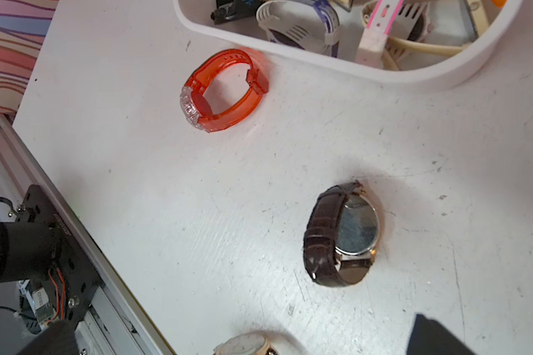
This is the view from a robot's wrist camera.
Should a hand pushing the orange watch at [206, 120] toward the gripper rest on its left side, camera's view?
=> yes
Would it be wrong to say the gripper is to the left of the orange watch in the wrist camera image?
=> yes
